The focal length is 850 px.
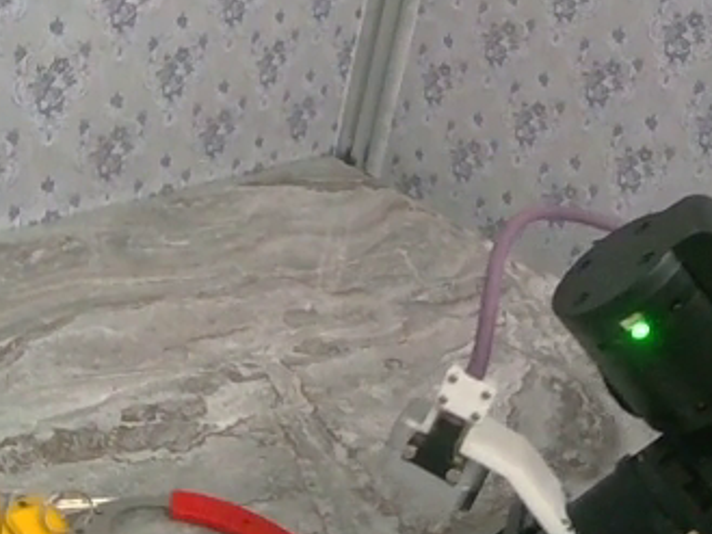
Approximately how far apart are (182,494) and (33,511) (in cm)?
7.0

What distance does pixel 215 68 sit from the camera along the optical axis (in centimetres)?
76.5

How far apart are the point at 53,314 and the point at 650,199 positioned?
52.0 cm

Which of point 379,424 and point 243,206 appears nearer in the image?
point 379,424

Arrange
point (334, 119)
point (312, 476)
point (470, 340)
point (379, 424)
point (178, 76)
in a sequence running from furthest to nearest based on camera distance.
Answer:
point (334, 119) → point (178, 76) → point (470, 340) → point (379, 424) → point (312, 476)

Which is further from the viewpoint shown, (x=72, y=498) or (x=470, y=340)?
(x=470, y=340)

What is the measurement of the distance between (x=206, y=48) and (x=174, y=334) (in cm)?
29.3

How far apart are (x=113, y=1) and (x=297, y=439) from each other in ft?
1.219

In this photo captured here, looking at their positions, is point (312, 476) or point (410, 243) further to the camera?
point (410, 243)

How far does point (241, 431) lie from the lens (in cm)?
50.8

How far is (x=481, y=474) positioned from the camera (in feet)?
1.092

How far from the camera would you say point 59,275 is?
0.607 metres

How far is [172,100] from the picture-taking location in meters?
0.745

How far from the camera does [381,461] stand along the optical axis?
509 millimetres

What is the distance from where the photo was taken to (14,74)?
2.036ft

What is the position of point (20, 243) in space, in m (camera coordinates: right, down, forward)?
(-0.244, -0.019, 0.634)

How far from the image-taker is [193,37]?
0.731 metres

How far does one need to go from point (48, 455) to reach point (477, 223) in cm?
54.8

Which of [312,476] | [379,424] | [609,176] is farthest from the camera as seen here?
[609,176]

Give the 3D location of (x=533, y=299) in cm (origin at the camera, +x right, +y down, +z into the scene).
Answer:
(15.1, 2.7, 71.6)

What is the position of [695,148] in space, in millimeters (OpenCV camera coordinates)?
(303, -106, 732)

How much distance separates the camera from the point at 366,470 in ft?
1.645

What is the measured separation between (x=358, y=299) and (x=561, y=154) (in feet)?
0.945
